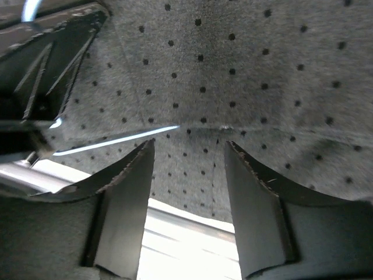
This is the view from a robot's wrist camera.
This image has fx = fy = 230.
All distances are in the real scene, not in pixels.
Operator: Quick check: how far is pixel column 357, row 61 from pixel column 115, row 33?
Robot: 152 millimeters
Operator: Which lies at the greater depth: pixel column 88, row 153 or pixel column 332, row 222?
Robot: Pixel column 88, row 153
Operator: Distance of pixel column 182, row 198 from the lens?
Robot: 237 millimeters
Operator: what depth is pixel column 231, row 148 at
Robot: 138 millimeters
